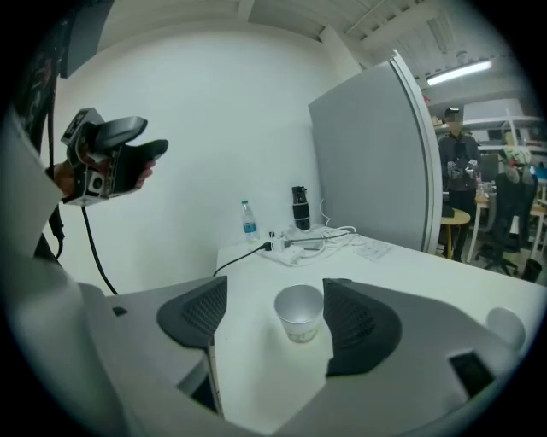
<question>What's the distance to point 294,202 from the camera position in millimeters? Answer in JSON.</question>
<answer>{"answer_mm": 739}</answer>
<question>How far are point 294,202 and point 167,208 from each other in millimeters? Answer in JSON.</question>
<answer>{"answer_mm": 684}</answer>
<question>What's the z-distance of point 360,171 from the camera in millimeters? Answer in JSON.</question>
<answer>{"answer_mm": 505}</answer>
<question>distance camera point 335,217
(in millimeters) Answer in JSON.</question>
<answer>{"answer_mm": 686}</answer>
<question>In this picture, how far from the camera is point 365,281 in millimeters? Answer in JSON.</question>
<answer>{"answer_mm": 269}</answer>
